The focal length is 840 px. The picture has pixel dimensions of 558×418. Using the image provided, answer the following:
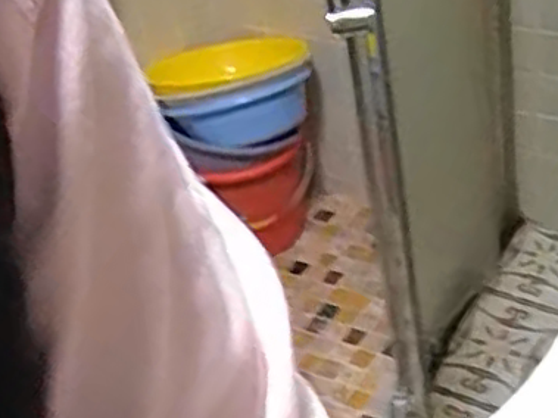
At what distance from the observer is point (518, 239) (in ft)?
6.917

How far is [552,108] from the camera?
6.490 feet

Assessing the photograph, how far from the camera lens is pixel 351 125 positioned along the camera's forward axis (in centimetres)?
221.5

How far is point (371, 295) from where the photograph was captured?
2.097m

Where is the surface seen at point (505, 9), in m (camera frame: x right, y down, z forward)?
(0.510, -0.451, 1.828)

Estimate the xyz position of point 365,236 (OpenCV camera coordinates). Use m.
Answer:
(0.243, 0.075, 2.311)

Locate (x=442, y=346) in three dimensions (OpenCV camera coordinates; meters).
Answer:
(0.361, 0.304, 1.829)

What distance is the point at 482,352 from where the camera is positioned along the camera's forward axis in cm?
181.5

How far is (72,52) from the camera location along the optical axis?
219 millimetres

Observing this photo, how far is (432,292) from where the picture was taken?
6.968ft

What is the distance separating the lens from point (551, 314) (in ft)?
6.281

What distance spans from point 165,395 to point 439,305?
6.268 feet

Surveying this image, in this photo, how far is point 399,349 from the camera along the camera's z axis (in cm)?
175.2
